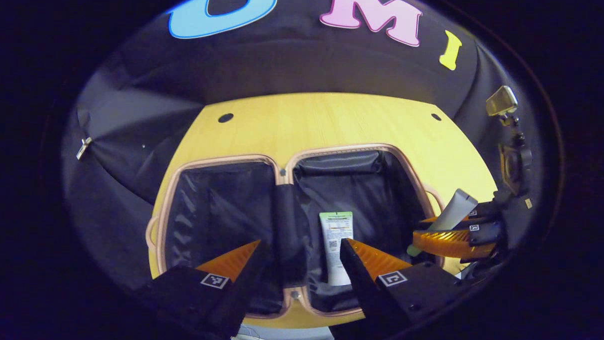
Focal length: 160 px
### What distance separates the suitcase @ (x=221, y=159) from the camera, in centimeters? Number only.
28.4

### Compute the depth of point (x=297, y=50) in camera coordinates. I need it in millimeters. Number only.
328

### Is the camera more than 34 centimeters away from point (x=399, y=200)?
nope

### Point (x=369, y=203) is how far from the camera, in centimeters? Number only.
27.4

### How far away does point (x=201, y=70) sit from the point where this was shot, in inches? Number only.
12.8

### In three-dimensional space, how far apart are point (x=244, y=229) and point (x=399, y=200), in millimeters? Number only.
291

